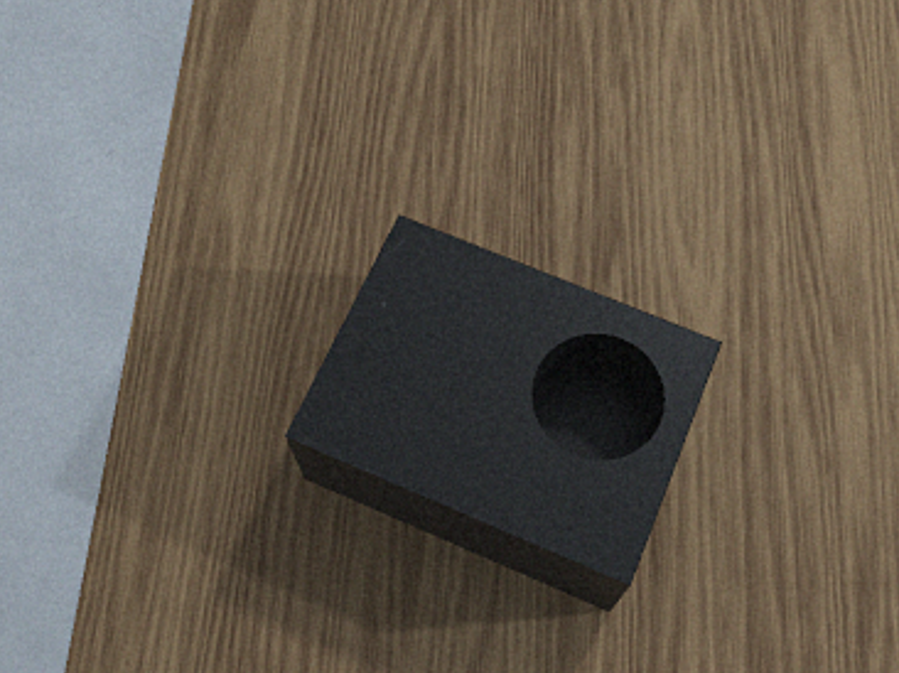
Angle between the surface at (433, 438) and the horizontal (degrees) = 0
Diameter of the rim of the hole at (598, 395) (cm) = 3
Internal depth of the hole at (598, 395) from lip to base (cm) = 2
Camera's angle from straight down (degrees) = 21
